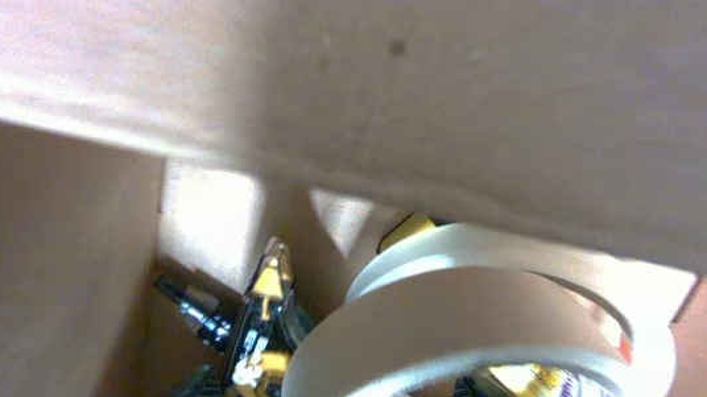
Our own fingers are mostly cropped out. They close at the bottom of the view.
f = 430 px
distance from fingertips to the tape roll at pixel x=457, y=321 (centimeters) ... 3.3
